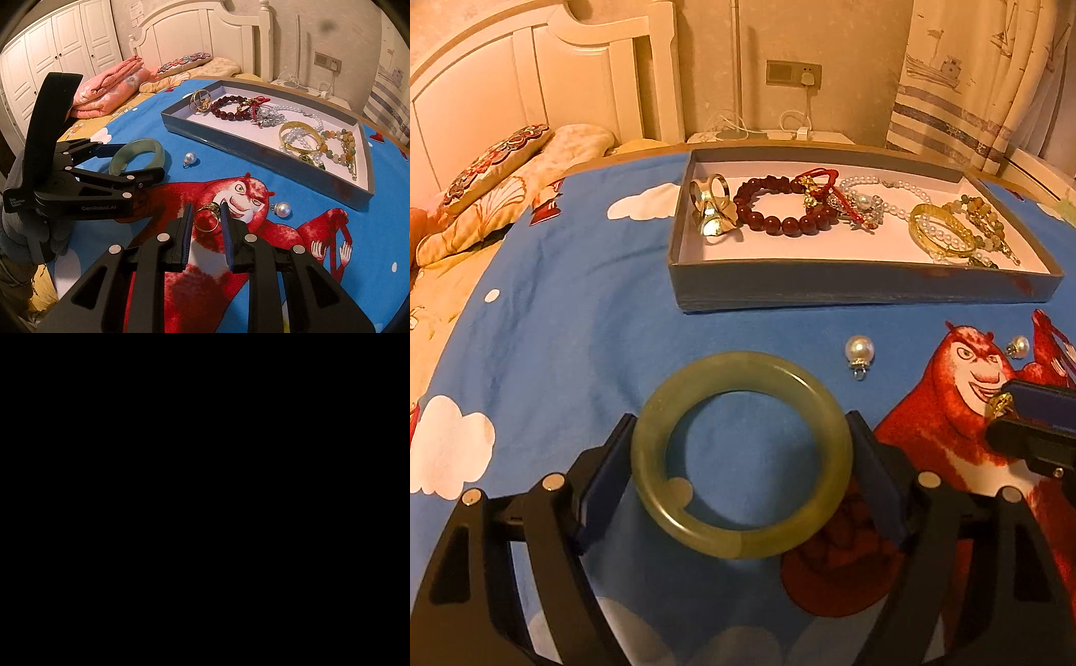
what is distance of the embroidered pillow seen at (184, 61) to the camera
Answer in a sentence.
From the viewpoint of this photo, the embroidered pillow seen at (184, 61) is 0.780 m away.
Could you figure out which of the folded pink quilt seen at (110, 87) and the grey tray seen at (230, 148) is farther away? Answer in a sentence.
Looking at the folded pink quilt seen at (110, 87) and the grey tray seen at (230, 148), the one further back is the folded pink quilt.
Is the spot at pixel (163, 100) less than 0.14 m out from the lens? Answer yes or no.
No
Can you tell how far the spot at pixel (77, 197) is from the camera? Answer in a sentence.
The photo places the spot at pixel (77, 197) at a depth of 0.082 m.
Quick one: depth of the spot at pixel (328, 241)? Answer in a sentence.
The range from the camera to the spot at pixel (328, 241) is 0.100 m.
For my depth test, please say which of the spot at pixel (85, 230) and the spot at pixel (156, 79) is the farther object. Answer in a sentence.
Depth comparison of the spot at pixel (85, 230) and the spot at pixel (156, 79): the farther is the spot at pixel (156, 79).
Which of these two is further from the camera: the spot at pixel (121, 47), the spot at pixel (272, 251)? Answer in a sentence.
Of the pair the spot at pixel (121, 47) and the spot at pixel (272, 251), the one farther out is the spot at pixel (121, 47).
